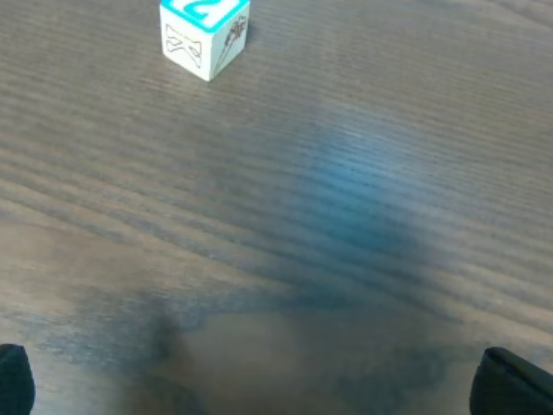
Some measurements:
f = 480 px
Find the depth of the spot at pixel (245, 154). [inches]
8.3 in.

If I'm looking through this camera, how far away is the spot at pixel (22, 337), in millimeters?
165 mm.

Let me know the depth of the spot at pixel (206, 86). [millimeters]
225 mm.

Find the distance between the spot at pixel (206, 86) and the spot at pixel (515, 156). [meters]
0.150 m.

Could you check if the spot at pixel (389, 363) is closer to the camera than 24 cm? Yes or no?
Yes.

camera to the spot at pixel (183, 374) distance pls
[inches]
6.6 in.

